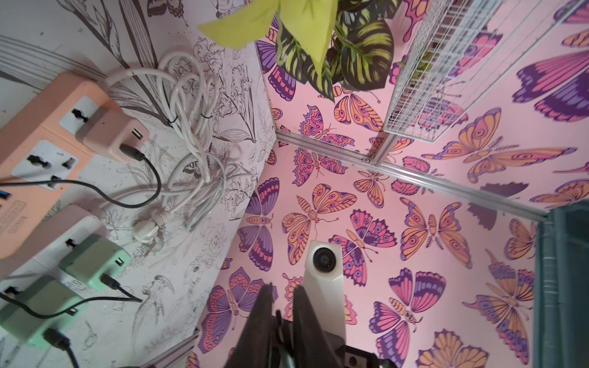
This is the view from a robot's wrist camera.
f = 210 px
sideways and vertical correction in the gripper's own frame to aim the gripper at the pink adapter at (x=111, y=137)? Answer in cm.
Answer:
15.9 cm to the left, 3.5 cm up
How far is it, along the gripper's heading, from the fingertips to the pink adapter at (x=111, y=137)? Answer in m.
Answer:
0.124 m
